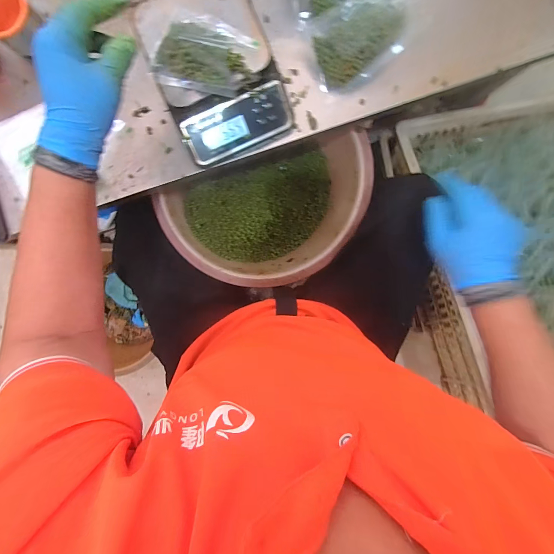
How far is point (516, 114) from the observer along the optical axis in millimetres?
603

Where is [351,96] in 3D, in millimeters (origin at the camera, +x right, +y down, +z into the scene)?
(102, -251, 406)

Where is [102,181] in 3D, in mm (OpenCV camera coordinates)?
(-257, -141, 414)

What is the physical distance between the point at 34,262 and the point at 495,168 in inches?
29.77

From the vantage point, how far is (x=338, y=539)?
6.15 inches

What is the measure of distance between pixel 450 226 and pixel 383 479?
0.270m

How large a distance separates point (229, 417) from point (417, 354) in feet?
2.684

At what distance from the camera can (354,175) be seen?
0.517 m

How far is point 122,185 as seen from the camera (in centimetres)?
41.6

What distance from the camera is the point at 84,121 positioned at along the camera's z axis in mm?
250

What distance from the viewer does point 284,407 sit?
22.8 centimetres

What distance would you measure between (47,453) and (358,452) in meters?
0.195

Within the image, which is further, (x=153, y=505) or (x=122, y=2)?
(x=122, y=2)

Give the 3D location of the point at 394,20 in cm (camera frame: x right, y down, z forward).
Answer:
(13.9, -30.6, 34.8)

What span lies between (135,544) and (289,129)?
43.4cm

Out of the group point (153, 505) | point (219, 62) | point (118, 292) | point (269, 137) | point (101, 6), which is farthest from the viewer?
point (118, 292)

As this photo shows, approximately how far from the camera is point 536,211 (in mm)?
574

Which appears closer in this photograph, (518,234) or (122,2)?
(122,2)

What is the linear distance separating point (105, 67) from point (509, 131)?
0.710 meters

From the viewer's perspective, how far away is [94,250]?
0.299 meters

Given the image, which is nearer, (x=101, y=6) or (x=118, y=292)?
(x=101, y=6)

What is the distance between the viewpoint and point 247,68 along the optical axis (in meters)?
0.348

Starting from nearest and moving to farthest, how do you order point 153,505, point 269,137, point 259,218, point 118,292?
point 153,505, point 269,137, point 259,218, point 118,292
